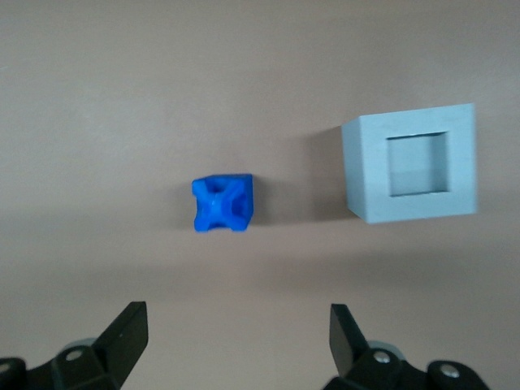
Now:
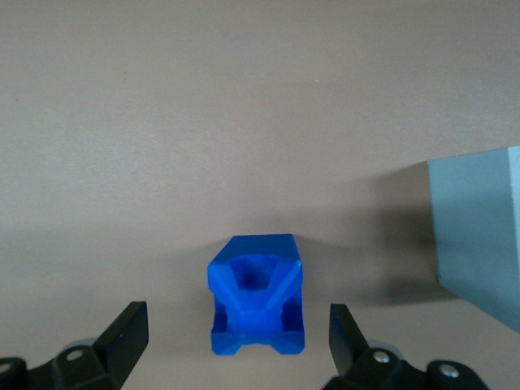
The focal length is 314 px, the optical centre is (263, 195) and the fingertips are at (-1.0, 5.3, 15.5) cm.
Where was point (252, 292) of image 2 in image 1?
[216, 194]
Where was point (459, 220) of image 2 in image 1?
[352, 163]
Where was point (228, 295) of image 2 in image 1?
[202, 195]
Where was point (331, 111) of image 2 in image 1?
[277, 90]
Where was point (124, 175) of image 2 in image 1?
[139, 133]
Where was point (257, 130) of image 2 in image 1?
[228, 103]
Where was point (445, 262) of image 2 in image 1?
[349, 192]
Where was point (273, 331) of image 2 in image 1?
[227, 215]
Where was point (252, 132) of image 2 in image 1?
[224, 104]
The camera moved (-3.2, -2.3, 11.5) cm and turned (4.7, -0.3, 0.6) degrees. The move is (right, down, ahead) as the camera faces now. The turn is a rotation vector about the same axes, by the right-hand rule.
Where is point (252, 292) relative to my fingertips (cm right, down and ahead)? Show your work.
Same point in image 1: (216, 194)
Lens distortion: small
Without the rotation = (216, 194) rotated by (-4.7, 0.3, -0.6) degrees = (218, 220)
Shift in y = 220 − 292 = -72 px
Pixels from centre = 220 − 195 = 25 px
Depth = (focal length × move down − pixels from centre × move ahead) ÷ shift = (314 × (-2.3) − 25 × 11.5) ÷ (-72) = (-722.2 − 287.5) ÷ (-72) = -1009.7 ÷ (-72) = 14.0 cm
Right of the camera = (x − centre x) × depth ÷ focal length = (252 − 263) × 14.0 ÷ 314 = -0.5 cm
Down from the camera = (y − centre y) × depth ÷ focal length = (292 − 195) × 14.0 ÷ 314 = 4.3 cm
From the fingertips = (right, down, depth) − fingertips = (-0.5, 4.3, 14.0) − (-1.0, 5.3, 15.5) = (0.5, -1.0, -1.5) cm
If I closed now, would that point be between the fingertips? maybe
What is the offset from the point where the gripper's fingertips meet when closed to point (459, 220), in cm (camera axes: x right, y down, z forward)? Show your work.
Same point in image 1: (352, 163)
Lens distortion: small
Without the rotation = (352, 163) rotated by (-4.7, 0.3, -0.6) degrees = (353, 188)
Shift in x = 353 − 459 = -106 px
Pixels from centre = 353 − 263 = 90 px
Depth = (focal length × move right − pixels from centre × move ahead) ÷ shift = (314 × (-3.2) − 90 × 11.5) ÷ (-106) = (-1004.8 − 1035) ÷ (-106) = -2039.8 ÷ (-106) = 19.2 cm
Right of the camera = (x − centre x) × depth ÷ focal length = (459 − 263) × 19.2 ÷ 314 = 12.0 cm
Down from the camera = (y − centre y) × depth ÷ focal length = (220 − 195) × 19.2 ÷ 314 = 1.5 cm
From the fingertips = (right, down, depth) − fingertips = (12.0, 1.5, 19.2) − (-1.0, 5.3, 15.5) = (13.0, -3.8, 3.7) cm
If I closed now, would that point be between the fingertips? no
